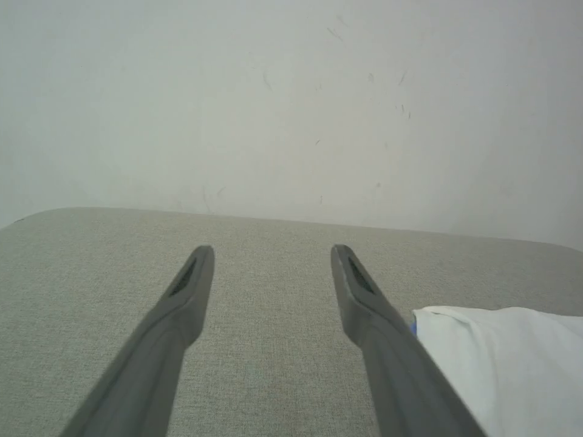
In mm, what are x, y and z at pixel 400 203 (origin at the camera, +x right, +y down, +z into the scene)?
(254, -37, 706)

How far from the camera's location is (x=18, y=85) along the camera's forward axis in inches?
21.17

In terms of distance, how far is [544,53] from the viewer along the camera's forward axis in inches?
22.78

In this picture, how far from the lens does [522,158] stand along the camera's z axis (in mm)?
679

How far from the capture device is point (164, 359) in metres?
0.066

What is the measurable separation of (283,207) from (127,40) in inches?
17.53

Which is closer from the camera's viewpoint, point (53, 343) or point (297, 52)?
point (53, 343)

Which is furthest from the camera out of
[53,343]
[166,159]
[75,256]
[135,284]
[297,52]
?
[166,159]

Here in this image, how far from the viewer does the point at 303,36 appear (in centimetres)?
53.8

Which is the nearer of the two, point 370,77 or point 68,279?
point 68,279

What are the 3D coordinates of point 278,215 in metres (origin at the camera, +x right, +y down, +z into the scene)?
(-0.031, -0.007, 0.696)

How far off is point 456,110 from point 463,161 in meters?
0.116

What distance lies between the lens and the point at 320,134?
2.040 feet

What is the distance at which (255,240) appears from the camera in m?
0.438

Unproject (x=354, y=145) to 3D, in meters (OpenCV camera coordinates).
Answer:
(0.135, -0.155, 0.638)

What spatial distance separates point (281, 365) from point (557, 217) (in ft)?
2.841

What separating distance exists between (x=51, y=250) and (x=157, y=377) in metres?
0.415

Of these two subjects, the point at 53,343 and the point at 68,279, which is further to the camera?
the point at 68,279

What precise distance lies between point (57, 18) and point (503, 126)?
0.901 metres

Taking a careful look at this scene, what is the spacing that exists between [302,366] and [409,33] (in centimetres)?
59.4

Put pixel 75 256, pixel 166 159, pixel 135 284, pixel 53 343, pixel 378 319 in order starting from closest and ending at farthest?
pixel 378 319
pixel 53 343
pixel 135 284
pixel 75 256
pixel 166 159

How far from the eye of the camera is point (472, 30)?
55.2cm

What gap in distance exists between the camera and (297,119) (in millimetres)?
605
